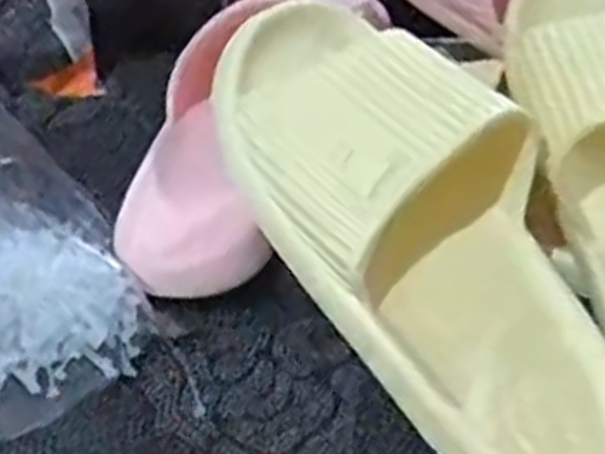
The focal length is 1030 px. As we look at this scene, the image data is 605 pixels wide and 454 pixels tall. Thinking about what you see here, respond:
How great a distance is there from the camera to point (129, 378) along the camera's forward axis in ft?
1.47

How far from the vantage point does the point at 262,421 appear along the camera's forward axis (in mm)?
445

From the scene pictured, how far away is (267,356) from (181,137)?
0.12m

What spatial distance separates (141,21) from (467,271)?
284 millimetres

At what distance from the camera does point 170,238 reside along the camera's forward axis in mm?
488

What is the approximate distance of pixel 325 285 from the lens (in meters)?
0.44

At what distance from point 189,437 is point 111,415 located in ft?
0.11

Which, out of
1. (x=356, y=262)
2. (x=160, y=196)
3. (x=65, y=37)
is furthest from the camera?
(x=65, y=37)

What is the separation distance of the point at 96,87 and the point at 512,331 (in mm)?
294

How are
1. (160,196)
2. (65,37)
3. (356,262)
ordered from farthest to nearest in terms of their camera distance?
(65,37), (160,196), (356,262)

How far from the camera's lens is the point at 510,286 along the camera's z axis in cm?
44.7

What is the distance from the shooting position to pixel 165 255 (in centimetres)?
48.6

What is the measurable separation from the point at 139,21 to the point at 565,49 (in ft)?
0.86

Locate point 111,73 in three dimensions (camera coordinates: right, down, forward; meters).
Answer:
(-0.118, -0.095, 0.631)

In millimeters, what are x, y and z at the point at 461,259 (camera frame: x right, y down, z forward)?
(68, 14, 448)

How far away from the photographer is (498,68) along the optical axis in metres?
0.54

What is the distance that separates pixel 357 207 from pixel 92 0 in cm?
28.2

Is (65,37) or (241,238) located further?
(65,37)

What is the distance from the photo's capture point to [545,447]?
0.42 m

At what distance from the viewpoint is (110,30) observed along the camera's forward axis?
2.054ft

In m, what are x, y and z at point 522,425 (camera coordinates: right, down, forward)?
(0.088, 0.080, 0.425)

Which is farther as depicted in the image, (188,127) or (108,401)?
(188,127)
